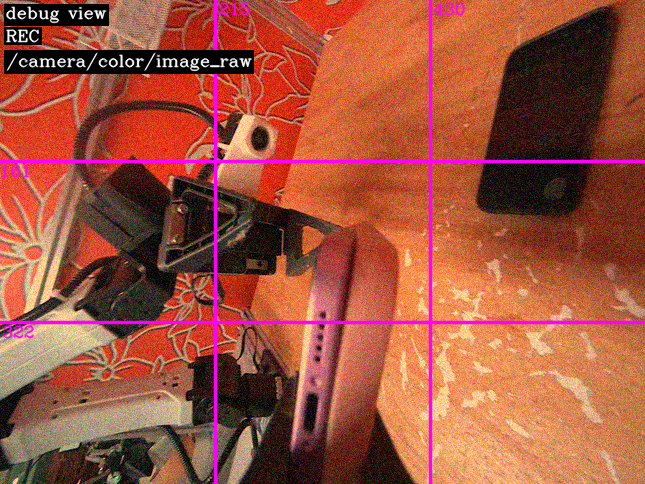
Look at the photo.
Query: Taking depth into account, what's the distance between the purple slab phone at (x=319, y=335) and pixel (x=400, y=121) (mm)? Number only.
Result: 389
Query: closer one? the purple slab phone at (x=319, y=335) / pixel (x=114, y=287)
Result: purple slab phone at (x=319, y=335)
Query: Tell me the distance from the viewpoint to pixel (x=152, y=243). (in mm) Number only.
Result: 280
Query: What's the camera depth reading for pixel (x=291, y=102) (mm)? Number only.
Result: 761
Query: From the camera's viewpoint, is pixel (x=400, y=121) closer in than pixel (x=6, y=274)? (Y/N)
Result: Y.
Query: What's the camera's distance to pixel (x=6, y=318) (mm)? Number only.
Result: 545
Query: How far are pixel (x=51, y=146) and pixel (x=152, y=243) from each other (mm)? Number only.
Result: 486
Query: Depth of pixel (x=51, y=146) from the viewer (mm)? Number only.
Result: 543
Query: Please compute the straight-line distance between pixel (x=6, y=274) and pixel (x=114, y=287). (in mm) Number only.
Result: 482
